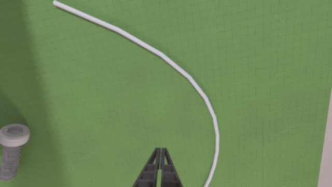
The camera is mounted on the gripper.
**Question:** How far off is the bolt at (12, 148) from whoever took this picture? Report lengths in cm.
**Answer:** About 23.6 cm.

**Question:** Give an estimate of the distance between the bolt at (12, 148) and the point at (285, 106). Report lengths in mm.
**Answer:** About 356 mm.

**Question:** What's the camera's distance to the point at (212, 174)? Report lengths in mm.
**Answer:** About 263 mm.

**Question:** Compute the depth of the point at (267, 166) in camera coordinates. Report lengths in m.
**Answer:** About 0.259 m.

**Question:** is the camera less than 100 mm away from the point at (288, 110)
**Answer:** No.

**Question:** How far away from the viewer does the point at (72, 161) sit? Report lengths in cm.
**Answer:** About 27.0 cm.

